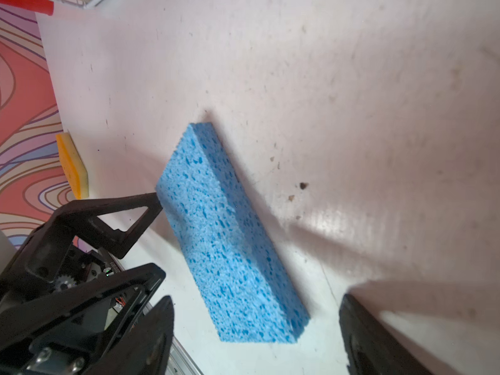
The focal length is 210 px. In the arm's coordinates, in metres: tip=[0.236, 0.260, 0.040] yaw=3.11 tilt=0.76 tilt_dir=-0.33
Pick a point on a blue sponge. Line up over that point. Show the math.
Blue sponge: pixel (256, 309)
Spot straight below the gripper: (271, 288)
Gap right in the image ≈ -0.008 m
Gap up in the image ≈ -0.016 m
Image right, in the arm's axes = (cos(yaw), sin(yaw)) = (cos(3.11), sin(3.11)) = (-1.000, 0.032)
Image up, in the arm's axes = (-sin(yaw), cos(yaw)) = (-0.032, -1.000)
Move = gap right · image right + gap up · image up = -0.008 · (-1.000, 0.032) + (-0.016) · (-0.032, -1.000) = (0.009, 0.016) m
Goal = tip + move = (0.236, 0.260) + (0.009, 0.016) = (0.245, 0.276) m
Length of the move = √(0.009² + 0.016²) = 0.018 m
Lined up to begin with (within 0.02 m)? 0.018 < 0.02, so yes
